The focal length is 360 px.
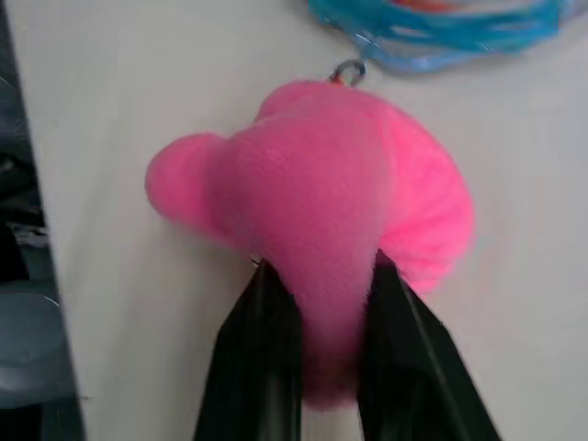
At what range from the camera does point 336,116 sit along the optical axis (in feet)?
0.244

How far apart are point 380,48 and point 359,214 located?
0.427 feet

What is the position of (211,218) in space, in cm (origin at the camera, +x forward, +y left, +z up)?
(8.9, 1.9, 0.0)

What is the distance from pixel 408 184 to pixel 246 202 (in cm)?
4.4

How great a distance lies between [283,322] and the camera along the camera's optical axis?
2.32 inches

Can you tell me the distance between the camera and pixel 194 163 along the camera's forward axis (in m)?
0.091

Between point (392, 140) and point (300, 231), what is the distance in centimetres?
4.1

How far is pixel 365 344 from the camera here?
67 mm

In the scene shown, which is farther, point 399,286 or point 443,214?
point 443,214

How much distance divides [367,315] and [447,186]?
0.050 metres

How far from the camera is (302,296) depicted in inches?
2.55

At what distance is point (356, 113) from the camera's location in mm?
79

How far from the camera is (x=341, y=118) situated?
7.4 cm

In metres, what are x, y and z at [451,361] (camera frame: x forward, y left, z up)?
(0.060, -0.027, -0.024)

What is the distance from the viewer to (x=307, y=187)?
2.53 inches

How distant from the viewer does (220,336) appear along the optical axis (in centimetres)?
6.1

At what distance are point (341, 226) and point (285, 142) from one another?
0.018 m

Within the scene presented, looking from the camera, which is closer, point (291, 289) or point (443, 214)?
point (291, 289)

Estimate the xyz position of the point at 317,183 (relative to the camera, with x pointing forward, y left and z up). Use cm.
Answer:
(6.4, -0.5, 0.6)
